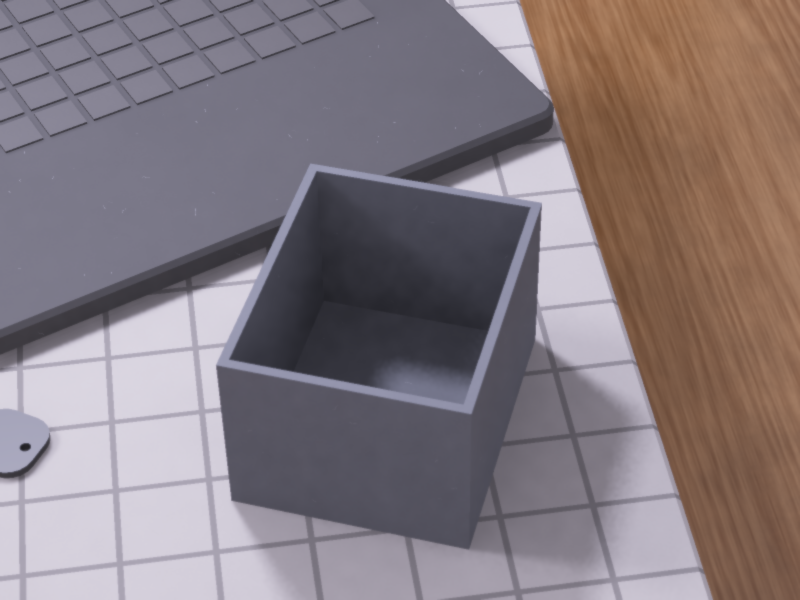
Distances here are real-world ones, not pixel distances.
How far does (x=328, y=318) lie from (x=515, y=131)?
0.12 meters

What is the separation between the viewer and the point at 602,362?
70.9 centimetres

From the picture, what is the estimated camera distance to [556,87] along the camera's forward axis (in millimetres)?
1858

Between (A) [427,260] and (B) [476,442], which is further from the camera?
(A) [427,260]

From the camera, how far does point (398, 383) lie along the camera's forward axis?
0.70 m

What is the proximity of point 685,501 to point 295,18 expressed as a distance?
75.8 centimetres

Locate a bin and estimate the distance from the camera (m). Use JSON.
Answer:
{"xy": [386, 325], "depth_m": 0.720}

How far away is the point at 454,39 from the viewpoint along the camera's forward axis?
82.7 centimetres

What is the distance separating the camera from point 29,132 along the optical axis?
78.5 centimetres

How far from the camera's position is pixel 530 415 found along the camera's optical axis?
0.69 m

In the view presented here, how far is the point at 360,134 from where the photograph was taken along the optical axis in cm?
78.3

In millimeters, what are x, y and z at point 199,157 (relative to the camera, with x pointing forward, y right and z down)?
(775, -78, -56)

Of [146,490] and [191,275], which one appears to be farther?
[191,275]

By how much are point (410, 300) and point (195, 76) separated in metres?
0.16

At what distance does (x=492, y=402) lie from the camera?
25.26 inches

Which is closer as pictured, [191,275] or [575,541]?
[575,541]

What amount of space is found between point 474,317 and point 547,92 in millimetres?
146

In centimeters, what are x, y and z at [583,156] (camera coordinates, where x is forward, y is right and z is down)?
(178.6, 16.6, -13.0)
